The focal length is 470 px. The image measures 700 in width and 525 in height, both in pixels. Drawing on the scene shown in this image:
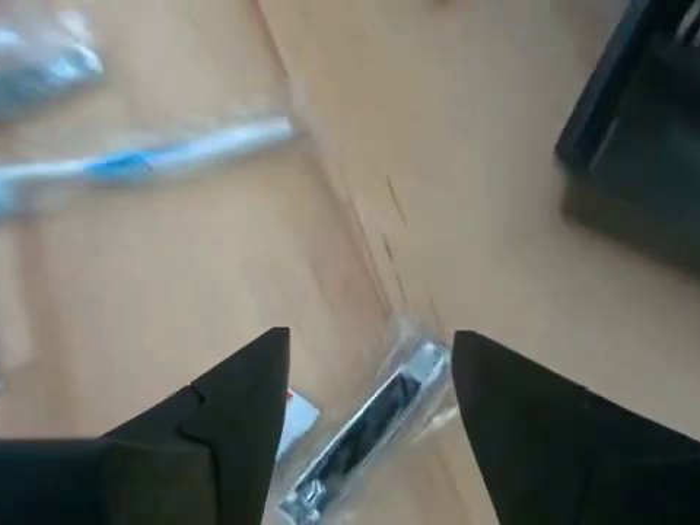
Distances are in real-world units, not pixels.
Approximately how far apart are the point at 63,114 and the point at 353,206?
0.146 m

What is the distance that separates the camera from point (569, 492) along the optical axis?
6.4 centimetres

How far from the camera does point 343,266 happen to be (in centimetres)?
18.4

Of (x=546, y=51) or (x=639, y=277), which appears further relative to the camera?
(x=546, y=51)

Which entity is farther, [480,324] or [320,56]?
[320,56]

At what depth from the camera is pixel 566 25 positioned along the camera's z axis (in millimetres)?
202

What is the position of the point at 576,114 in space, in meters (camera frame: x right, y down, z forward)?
(0.063, -0.041, 0.133)

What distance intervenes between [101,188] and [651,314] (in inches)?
8.80

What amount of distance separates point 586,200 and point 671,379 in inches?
2.69

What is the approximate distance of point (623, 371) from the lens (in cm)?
16.4

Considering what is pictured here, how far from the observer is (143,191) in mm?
202

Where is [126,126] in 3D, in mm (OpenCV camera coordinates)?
(-101, -62, 212)

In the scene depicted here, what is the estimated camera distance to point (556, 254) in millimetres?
177

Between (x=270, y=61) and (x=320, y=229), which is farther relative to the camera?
(x=270, y=61)

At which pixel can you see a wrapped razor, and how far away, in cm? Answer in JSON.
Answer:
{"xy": [362, 435], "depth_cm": 16.7}

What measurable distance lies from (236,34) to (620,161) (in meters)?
0.172

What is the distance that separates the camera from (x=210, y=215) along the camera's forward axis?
0.642 feet

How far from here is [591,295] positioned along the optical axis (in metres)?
0.172
